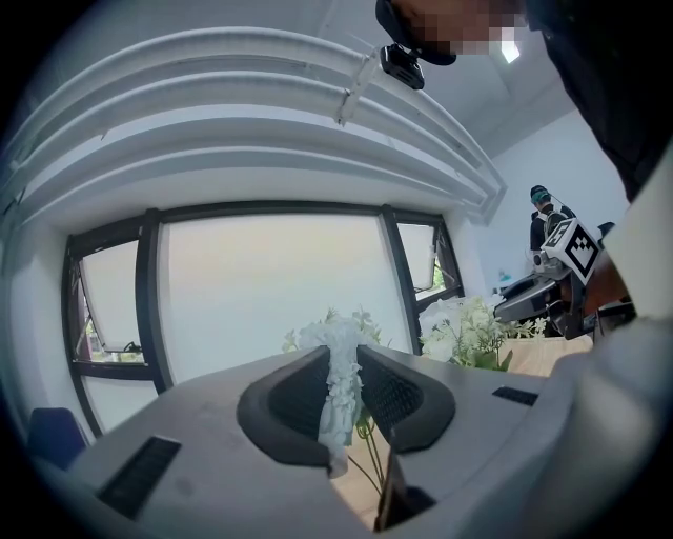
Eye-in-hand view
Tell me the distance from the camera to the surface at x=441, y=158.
about 96.8cm
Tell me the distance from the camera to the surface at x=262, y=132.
about 61.0cm
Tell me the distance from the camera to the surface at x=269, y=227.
about 92.3cm
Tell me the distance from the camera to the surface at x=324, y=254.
about 104.2cm
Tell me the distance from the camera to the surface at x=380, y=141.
about 84.7cm
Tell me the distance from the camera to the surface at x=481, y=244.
about 148.9cm
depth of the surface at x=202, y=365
about 62.4cm
